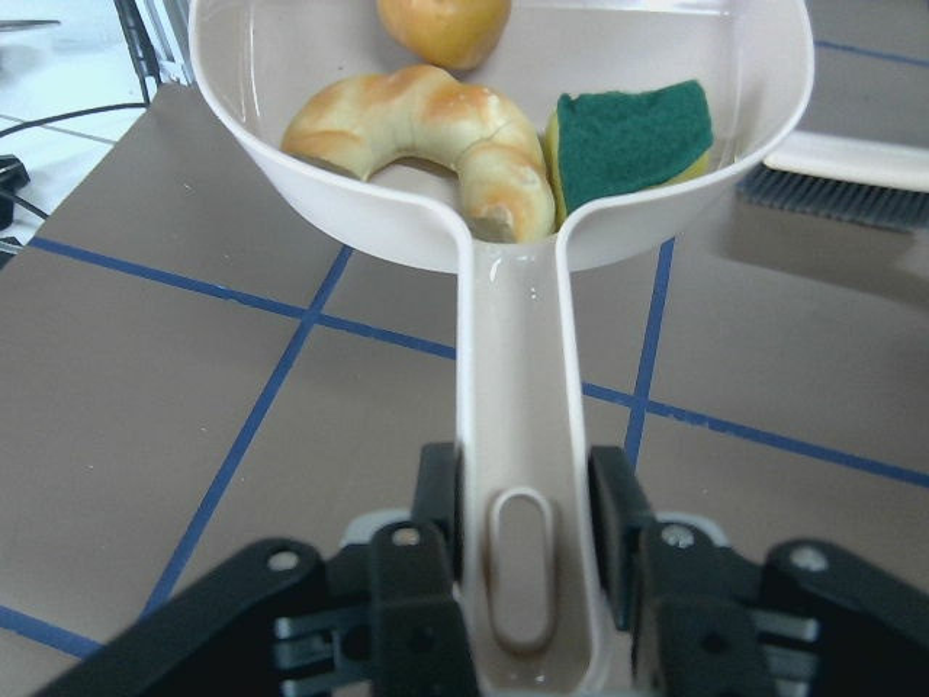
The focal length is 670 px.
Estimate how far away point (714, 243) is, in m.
0.599
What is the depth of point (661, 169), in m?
0.246
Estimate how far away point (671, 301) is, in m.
0.555
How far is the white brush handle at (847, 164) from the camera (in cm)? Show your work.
Real size ≈ 3.6 cm
Opposite edges: (845, 180), (851, 138)
Size in the image = √((851 - 845)² + (180 - 138)²) = 42 px
Distance from the camera = focal length × real size / size in the image = 670 × 3.6 / 42 = 57.4 cm
